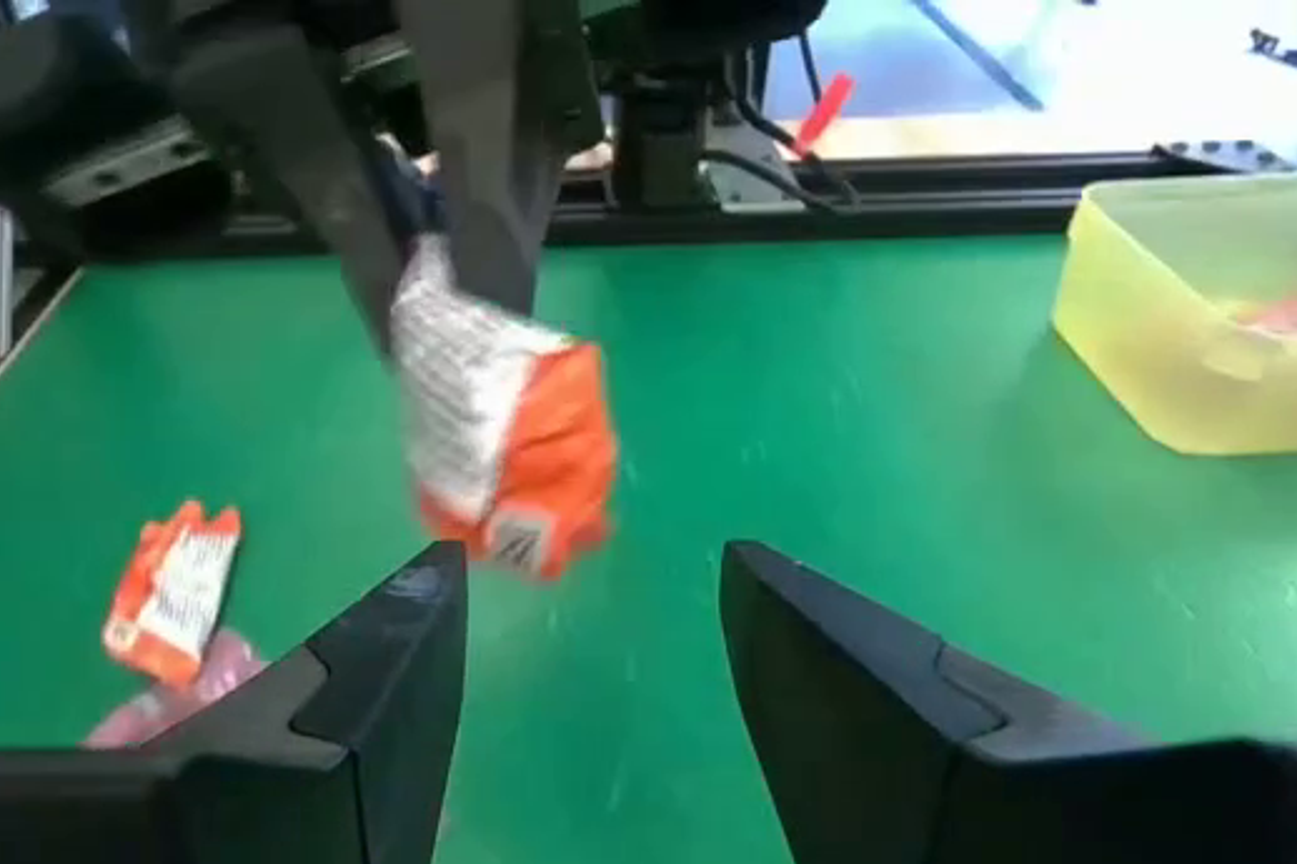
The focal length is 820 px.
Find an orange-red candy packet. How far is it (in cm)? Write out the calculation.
Position in the image: (509, 424)
Endpoints: (408, 419), (604, 392)
Size in the image = √((604 - 408)² + (419 - 392)²) = 198 px
True size ≈ 2.9 cm
Distance = focal length · true size / size in the image = 820 · 2.9 / 198 = 12.0 cm
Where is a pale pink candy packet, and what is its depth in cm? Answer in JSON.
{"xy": [158, 699], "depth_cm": 26.9}
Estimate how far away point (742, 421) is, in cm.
36.8
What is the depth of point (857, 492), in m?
0.334
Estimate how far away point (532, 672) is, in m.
0.277
